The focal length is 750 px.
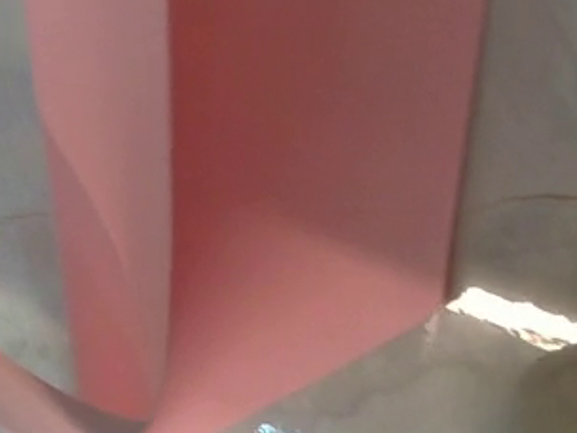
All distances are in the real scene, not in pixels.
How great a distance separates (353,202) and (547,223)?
0.077ft

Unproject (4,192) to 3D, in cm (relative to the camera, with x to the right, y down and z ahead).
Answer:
(-7.0, -0.6, 17.7)

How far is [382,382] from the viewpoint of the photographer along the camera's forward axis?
0.369 ft

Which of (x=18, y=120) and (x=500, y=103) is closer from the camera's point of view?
(x=500, y=103)

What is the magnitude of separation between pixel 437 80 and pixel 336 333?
0.041 meters

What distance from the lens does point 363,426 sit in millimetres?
117

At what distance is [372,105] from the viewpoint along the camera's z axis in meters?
0.093

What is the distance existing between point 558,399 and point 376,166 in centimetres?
3.6

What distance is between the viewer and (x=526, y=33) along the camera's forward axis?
0.272 feet

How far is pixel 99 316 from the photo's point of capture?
0.163 metres

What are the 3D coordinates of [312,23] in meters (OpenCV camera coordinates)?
(0.003, -0.024, 0.092)

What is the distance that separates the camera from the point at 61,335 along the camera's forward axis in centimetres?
17.8

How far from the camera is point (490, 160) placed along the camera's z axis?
9.0 cm

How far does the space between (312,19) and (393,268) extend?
34mm

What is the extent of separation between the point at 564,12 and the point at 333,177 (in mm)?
33

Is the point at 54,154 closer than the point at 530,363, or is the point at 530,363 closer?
the point at 530,363

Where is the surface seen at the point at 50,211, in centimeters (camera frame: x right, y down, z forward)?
(-5.4, -0.1, 16.4)

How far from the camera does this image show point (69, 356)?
0.179 metres

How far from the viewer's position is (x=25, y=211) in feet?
0.566
